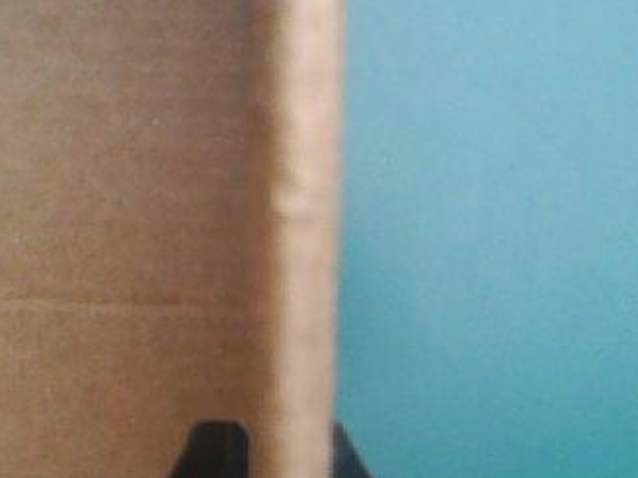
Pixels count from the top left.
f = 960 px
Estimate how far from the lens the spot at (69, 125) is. 5.7 inches
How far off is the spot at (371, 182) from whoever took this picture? 8.5 inches
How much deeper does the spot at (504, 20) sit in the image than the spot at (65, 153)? 2.8 inches
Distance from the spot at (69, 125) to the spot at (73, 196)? 0.4 inches
